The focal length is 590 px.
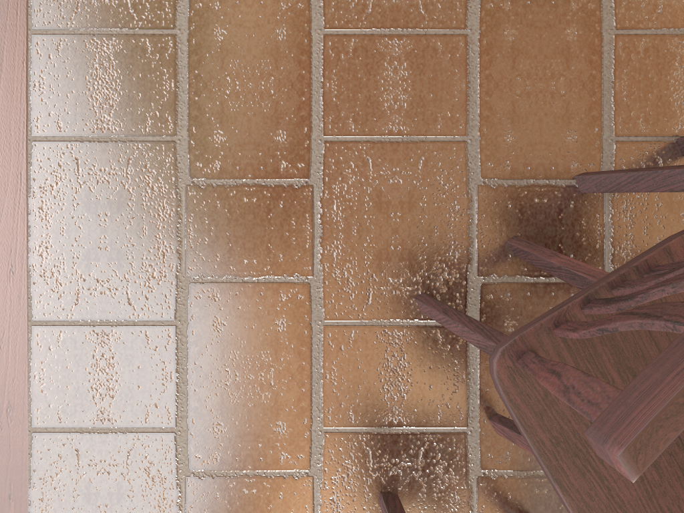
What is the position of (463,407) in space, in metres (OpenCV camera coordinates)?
(0.34, 0.42, 1.67)

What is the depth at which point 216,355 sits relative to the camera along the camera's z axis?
1666 mm

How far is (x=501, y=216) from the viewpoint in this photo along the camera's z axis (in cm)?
167

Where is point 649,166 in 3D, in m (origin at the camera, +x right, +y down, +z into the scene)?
(0.87, -0.25, 1.67)

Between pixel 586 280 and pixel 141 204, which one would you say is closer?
pixel 586 280

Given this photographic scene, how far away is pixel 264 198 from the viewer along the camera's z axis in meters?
1.67

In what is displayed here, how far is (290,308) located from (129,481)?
66 centimetres

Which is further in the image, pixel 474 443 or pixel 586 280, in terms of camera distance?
pixel 474 443

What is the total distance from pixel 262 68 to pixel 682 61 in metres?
1.18

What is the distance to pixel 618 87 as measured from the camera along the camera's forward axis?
1666mm

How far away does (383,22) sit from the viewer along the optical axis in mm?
1666

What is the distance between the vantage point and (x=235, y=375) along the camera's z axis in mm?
1666

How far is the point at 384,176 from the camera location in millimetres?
1666

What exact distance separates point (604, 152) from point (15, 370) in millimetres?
1765

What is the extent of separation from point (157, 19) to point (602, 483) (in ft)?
5.14

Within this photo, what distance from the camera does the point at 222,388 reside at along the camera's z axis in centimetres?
167

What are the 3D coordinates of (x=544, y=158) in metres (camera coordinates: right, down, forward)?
(0.57, -0.28, 1.67)

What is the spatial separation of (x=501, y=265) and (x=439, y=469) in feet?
1.96

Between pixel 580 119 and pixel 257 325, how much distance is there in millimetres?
1077

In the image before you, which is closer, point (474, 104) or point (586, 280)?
point (586, 280)

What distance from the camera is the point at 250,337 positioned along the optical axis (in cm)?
167
